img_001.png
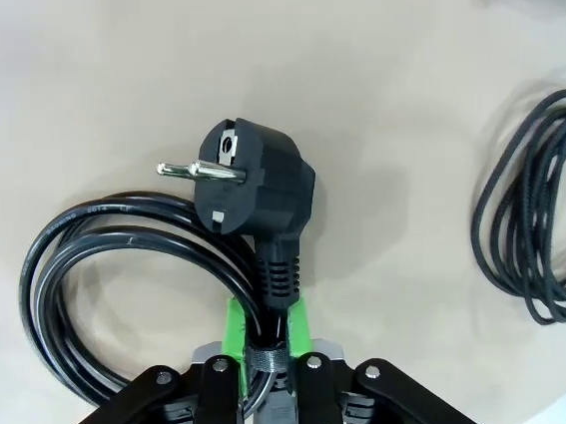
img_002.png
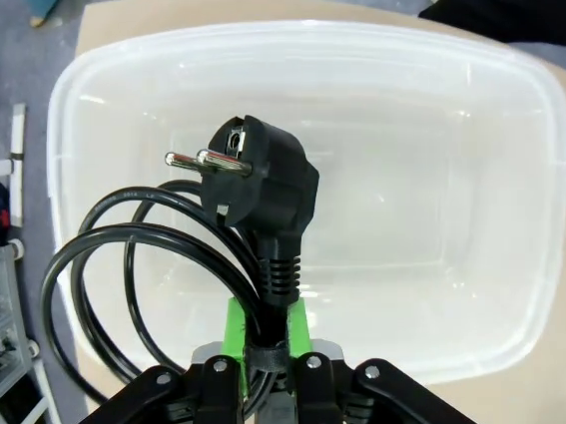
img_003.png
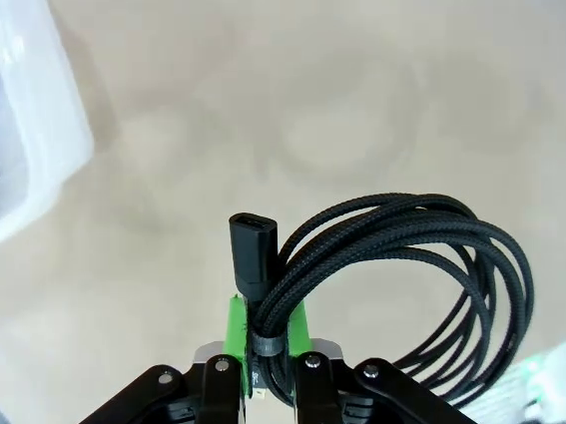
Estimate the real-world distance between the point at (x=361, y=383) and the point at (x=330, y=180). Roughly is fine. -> That's roughly 22 centimetres.
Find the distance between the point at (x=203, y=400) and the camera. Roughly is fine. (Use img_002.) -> Maybe 9 centimetres.
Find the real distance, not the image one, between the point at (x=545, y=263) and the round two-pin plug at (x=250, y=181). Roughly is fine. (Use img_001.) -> Straight line: 14 centimetres.
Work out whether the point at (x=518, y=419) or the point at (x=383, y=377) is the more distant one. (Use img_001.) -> It's the point at (x=518, y=419).
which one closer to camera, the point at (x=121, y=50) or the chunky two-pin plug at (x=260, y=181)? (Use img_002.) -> The chunky two-pin plug at (x=260, y=181), it seems.
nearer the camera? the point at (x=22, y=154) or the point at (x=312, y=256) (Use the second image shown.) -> The point at (x=312, y=256) is nearer.
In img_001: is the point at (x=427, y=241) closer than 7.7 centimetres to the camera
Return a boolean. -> False
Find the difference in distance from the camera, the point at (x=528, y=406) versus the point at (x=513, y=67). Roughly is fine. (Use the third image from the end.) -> Depth difference is 8 centimetres.
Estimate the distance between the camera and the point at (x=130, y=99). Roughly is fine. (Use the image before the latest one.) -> Somewhere near 25 centimetres.
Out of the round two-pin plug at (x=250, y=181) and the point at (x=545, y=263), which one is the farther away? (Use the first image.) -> The point at (x=545, y=263) sits farther back.
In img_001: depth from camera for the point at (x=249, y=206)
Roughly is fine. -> I'd estimate 11 centimetres.
